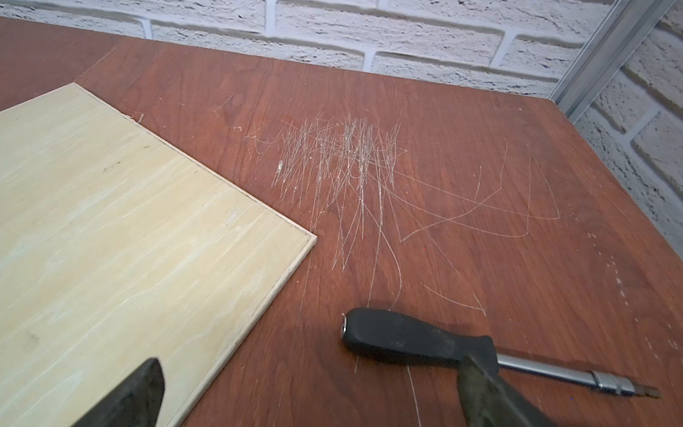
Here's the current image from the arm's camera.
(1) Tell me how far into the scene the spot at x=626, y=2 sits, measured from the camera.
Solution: ~36.0 cm
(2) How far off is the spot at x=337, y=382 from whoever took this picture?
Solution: ~16.3 cm
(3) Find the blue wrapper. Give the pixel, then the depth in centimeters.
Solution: no blue wrapper in view
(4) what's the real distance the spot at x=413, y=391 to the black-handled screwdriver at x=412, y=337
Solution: ~2.7 cm
